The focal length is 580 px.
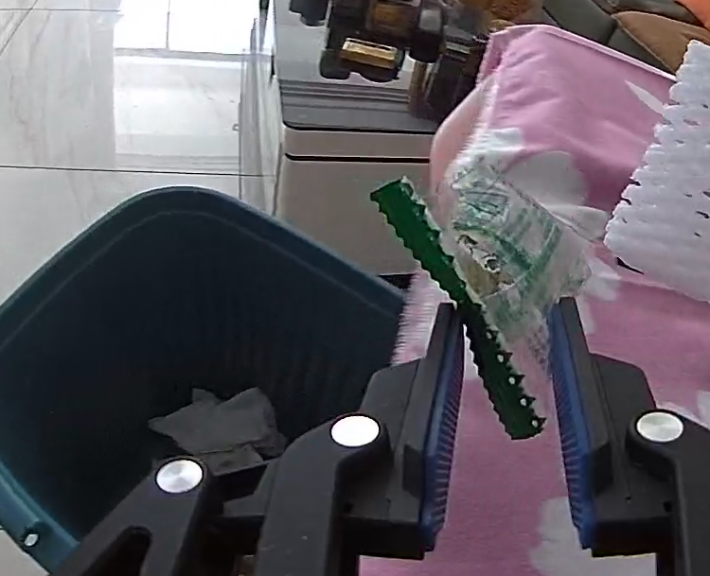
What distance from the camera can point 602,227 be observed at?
0.805 feet

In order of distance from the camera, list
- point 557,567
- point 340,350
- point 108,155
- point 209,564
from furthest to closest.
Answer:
1. point 108,155
2. point 340,350
3. point 557,567
4. point 209,564

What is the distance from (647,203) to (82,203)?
110.7 centimetres

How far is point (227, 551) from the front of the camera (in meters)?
0.069

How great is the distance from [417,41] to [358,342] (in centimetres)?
76.9

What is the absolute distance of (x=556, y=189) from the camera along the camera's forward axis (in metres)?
0.252

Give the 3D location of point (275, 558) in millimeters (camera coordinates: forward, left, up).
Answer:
(57, 10, -29)

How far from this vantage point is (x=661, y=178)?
0.554 ft

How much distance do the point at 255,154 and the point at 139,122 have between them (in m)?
0.295

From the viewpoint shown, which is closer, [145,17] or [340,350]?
[340,350]

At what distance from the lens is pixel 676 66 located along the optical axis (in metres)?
1.196

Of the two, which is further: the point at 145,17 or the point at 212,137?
the point at 145,17

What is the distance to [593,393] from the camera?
7.7cm

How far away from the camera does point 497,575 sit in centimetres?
14.3

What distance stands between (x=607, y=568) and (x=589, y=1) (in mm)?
1799

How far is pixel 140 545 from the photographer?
0.209 ft

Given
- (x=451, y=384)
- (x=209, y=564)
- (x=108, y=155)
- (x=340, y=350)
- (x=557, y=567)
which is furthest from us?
(x=108, y=155)

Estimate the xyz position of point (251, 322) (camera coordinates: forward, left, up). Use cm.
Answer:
(30.8, 5.6, -1.9)

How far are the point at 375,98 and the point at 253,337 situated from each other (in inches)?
24.52

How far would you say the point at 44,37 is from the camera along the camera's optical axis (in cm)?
138.7

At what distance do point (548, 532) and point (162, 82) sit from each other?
1.439m

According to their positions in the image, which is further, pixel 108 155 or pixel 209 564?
pixel 108 155

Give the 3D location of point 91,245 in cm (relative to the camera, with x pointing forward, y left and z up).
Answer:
(24.8, 12.2, 1.3)
